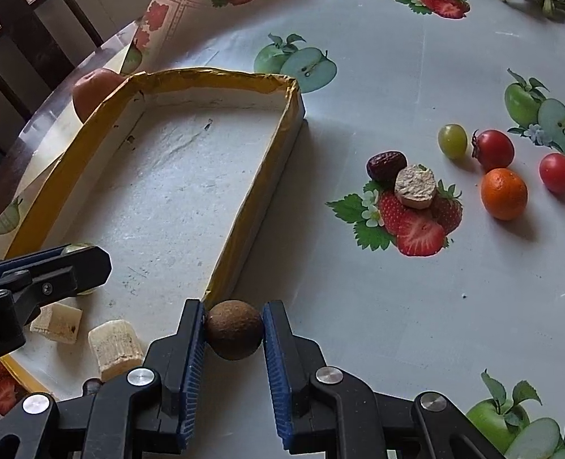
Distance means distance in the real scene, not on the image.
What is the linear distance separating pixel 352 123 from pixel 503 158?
12.8 centimetres

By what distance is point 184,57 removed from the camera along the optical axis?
374 millimetres

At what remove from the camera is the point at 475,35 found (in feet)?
0.92

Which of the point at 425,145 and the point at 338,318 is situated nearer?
the point at 338,318

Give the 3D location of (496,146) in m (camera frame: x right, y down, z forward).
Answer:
(0.158, -0.058, 0.215)

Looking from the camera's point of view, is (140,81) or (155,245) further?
(140,81)

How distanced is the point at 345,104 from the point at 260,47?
129mm

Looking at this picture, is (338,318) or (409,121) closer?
(338,318)

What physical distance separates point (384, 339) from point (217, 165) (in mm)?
187

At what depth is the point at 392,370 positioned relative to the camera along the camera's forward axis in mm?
179

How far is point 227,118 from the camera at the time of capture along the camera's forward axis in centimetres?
30.8

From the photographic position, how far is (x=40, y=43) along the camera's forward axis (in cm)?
81.8

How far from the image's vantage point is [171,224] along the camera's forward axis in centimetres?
26.2

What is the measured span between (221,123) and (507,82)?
27.8 cm

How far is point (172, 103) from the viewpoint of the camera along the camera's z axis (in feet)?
1.09

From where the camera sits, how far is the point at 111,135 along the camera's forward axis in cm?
30.8

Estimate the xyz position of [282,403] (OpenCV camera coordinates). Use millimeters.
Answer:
(1, 44, 81)

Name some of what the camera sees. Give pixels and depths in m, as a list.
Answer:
- small brown round fruit (234, 329): 0.117 m
- desk (392, 69): 0.290 m
